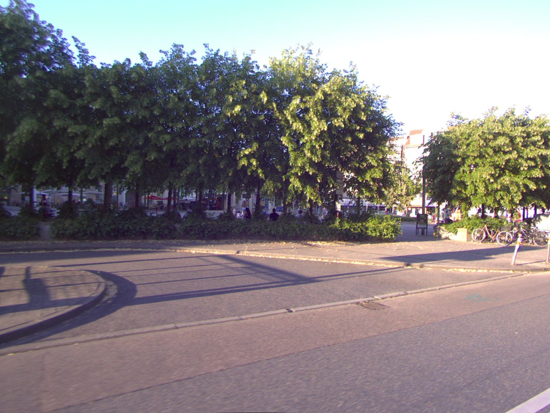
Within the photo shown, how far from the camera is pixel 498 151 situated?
18102 mm

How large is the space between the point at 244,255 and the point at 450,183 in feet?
44.9

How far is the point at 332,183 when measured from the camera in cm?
1528

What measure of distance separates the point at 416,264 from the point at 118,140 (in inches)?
417

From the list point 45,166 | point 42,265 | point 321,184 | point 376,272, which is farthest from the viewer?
point 321,184

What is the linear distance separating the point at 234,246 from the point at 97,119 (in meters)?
7.01

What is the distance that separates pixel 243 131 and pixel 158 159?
3486 millimetres

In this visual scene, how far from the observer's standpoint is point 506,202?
18.1 meters

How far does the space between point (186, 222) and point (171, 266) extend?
5.55m

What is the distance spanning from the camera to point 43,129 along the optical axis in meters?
11.1

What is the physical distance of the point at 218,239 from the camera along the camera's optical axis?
42.3ft

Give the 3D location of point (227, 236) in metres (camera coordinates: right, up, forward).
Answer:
(-1.97, -1.22, 13.99)

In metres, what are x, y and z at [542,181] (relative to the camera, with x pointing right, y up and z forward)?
(15.51, 1.38, 20.47)

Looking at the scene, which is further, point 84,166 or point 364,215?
point 364,215

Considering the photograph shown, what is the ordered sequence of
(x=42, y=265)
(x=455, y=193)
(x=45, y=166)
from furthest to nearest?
1. (x=455, y=193)
2. (x=45, y=166)
3. (x=42, y=265)

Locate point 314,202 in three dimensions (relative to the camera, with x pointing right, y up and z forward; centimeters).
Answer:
(184, 20, 1604)

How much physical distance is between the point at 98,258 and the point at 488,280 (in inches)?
388

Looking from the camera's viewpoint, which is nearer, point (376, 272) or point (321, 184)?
point (376, 272)

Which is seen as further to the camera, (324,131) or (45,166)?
(324,131)

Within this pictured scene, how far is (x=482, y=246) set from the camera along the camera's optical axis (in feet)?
48.0

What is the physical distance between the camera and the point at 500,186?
18053 millimetres

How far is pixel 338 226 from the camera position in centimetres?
1532

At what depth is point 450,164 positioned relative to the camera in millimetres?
19082
